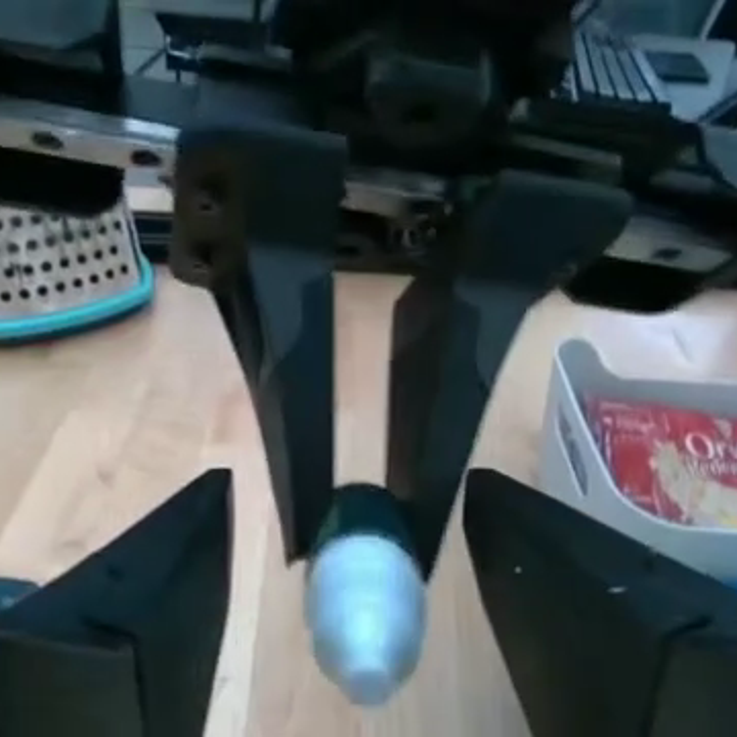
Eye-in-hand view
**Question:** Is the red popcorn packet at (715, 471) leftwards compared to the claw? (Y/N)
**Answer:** N

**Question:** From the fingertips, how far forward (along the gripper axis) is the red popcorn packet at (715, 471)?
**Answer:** around 8.0 inches

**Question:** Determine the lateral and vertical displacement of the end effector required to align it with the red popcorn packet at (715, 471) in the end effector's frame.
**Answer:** right 8.2 inches and down 4.2 inches

